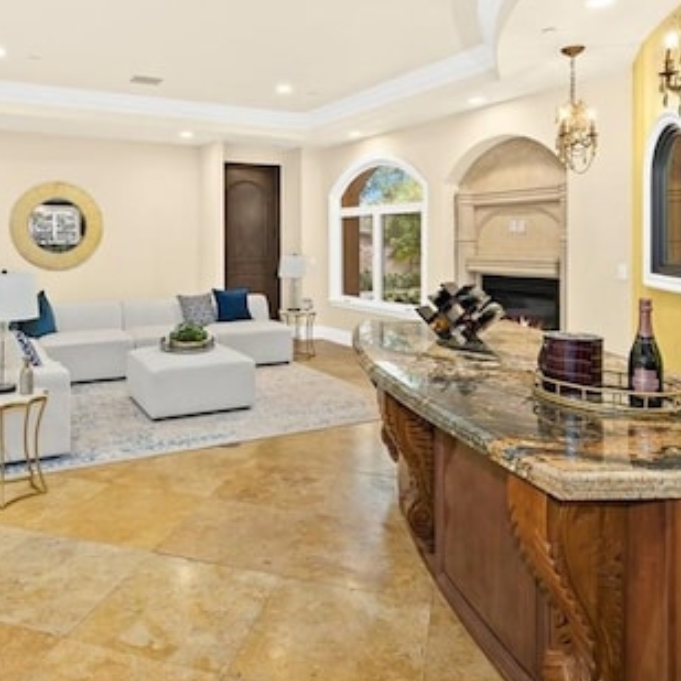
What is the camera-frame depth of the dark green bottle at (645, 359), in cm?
190.9
